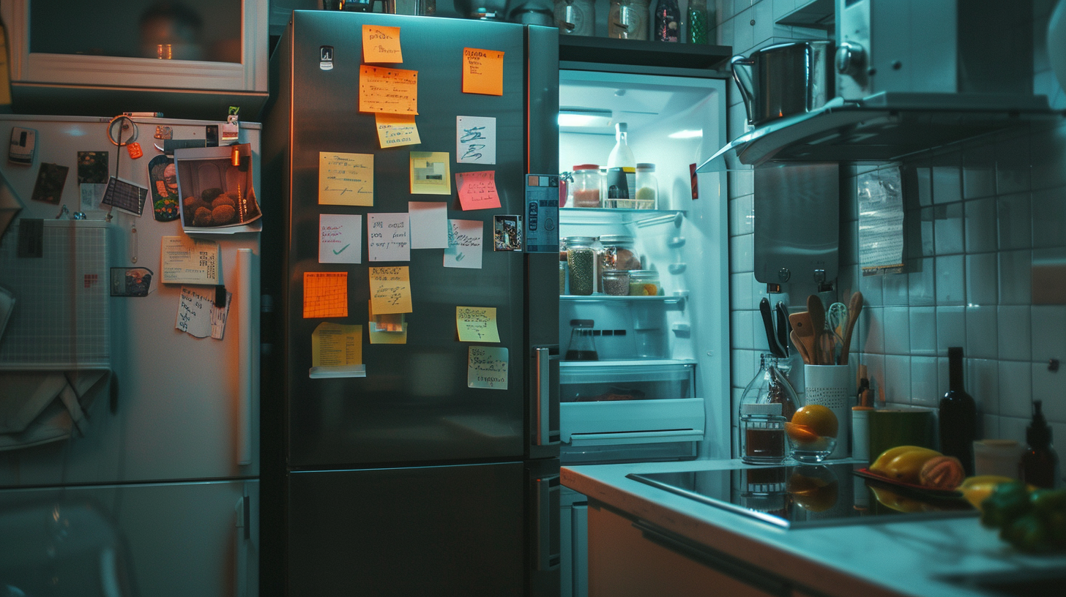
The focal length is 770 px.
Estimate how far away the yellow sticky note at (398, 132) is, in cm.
192.8
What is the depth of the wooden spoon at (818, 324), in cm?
186.2
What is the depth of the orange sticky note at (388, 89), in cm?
192.5
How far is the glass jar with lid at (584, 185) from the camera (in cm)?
257.8
